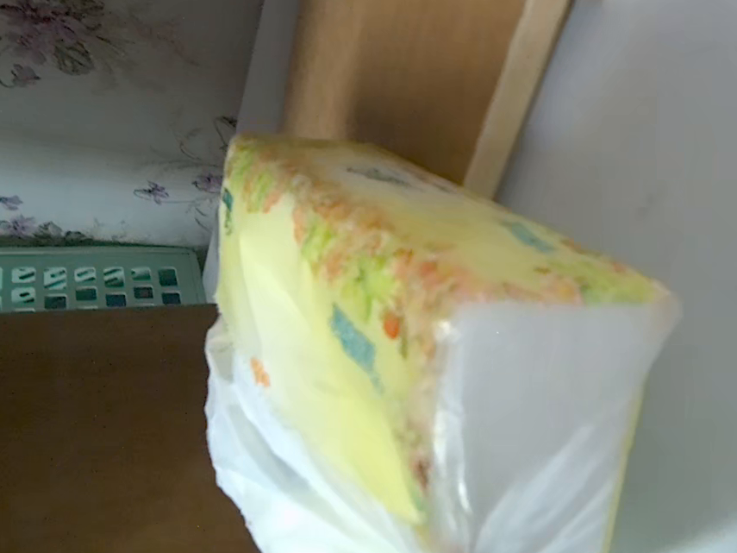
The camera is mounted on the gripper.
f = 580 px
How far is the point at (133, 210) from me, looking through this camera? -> It's 0.550 metres away.
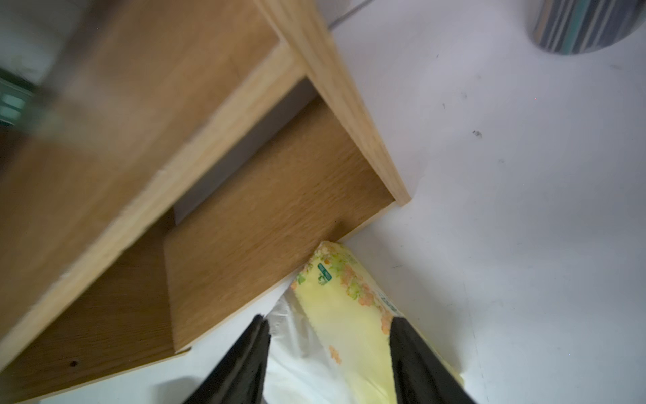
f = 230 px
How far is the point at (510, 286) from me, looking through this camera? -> It's 0.156 metres away.
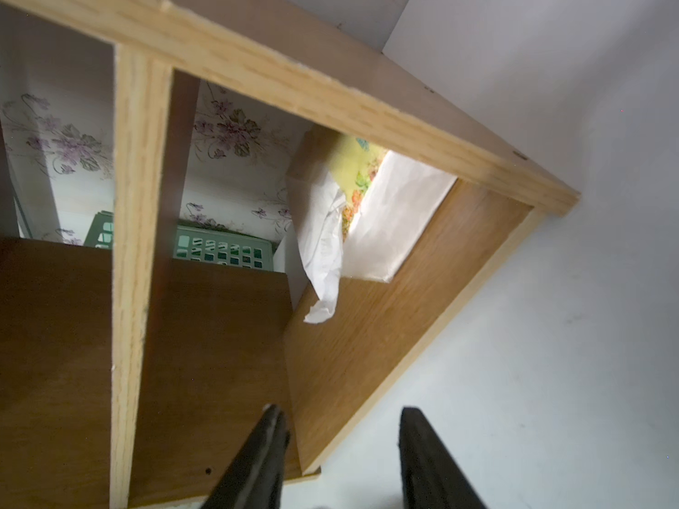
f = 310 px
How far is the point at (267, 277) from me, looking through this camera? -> It's 0.459 metres away.
